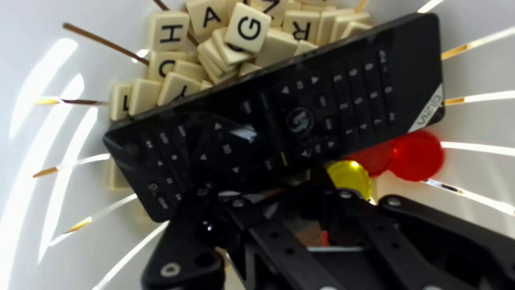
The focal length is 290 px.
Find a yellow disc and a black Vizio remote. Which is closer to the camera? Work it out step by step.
Yellow disc: at (347, 172), depth ≈ 16.3 cm
Black Vizio remote: at (351, 95), depth ≈ 13.9 cm
Comparison: 13.9 < 16.3
Closer to the camera: black Vizio remote
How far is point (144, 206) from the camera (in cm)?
14.5
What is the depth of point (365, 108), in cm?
14.2
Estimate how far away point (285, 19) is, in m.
0.148
